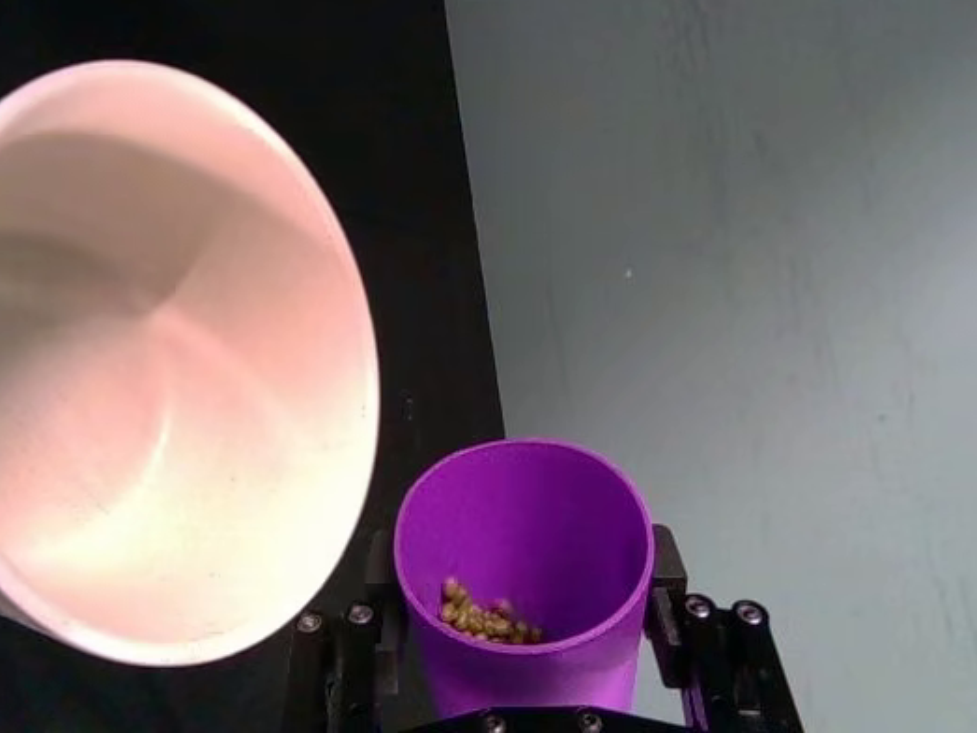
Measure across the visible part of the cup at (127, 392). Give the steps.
True size ~ 12.0 cm
Opposite edges: (127, 62), (127, 661)
Apparent size = 661 - 62 = 599 px
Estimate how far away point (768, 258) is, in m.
0.707
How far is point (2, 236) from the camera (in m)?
0.192
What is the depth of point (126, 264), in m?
0.223
